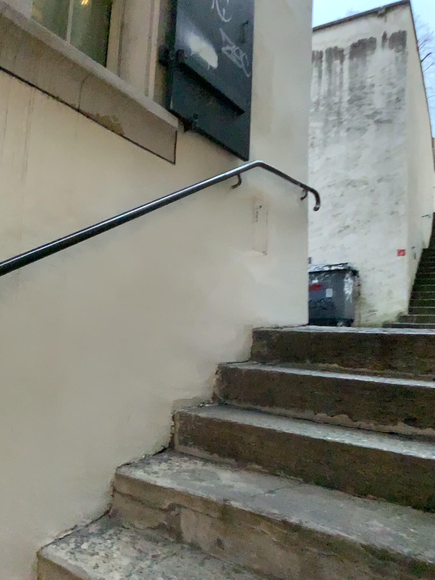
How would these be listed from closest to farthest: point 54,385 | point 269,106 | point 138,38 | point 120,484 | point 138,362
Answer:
point 54,385
point 120,484
point 138,362
point 138,38
point 269,106

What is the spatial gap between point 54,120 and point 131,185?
1.32ft

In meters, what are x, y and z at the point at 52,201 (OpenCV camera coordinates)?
(-0.52, -0.26, 1.52)

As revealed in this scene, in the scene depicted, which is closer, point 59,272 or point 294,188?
point 59,272

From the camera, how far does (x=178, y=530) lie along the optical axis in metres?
1.48

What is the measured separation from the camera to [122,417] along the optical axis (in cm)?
176

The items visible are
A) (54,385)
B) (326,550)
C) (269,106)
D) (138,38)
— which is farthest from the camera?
(269,106)

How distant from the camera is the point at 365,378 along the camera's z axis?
1801 millimetres

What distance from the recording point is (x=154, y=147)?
198 centimetres

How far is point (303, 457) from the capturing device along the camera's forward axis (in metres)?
1.58

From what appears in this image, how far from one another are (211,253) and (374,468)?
119 centimetres

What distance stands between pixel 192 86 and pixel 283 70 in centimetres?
106

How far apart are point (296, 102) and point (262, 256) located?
116 centimetres

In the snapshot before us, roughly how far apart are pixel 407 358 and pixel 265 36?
6.30 feet

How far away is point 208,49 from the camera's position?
2150mm

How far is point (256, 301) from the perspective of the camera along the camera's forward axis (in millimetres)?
2576

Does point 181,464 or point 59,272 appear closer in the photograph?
point 59,272

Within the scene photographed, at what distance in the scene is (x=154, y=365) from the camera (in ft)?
6.29

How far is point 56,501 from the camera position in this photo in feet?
4.90

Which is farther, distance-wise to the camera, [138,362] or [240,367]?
[240,367]

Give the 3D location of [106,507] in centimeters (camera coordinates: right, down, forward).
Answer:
(-38, 76, 165)

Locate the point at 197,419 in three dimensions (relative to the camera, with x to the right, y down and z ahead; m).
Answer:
(-0.08, 0.53, 1.89)

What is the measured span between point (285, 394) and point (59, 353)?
93 centimetres
